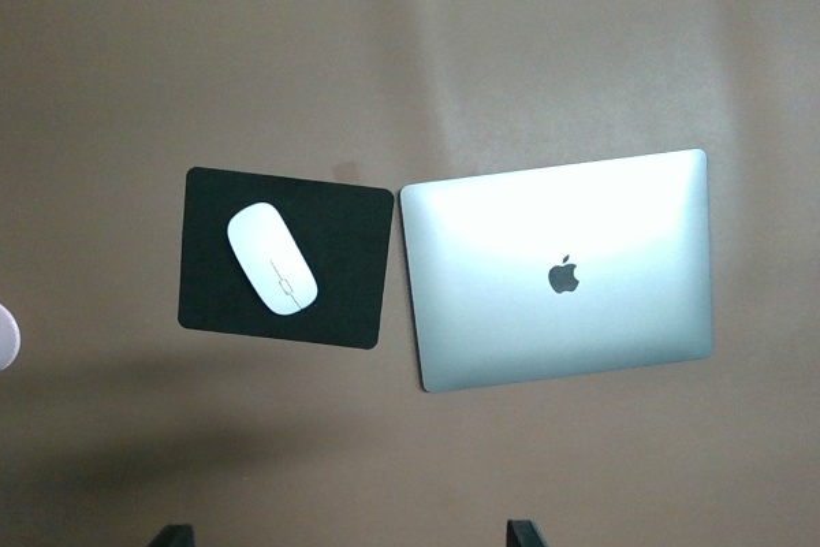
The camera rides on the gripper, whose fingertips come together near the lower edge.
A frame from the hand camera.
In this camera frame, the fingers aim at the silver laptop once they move up.
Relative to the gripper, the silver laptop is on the right.
